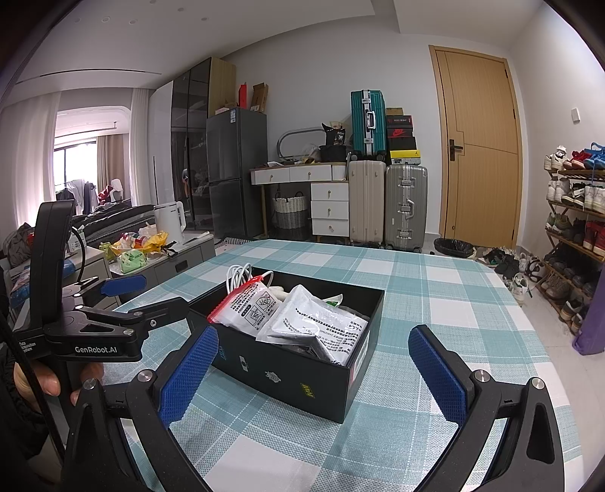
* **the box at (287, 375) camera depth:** 163 mm
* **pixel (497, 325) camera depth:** 250 mm
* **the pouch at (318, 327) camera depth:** 183 mm
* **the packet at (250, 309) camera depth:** 187 mm
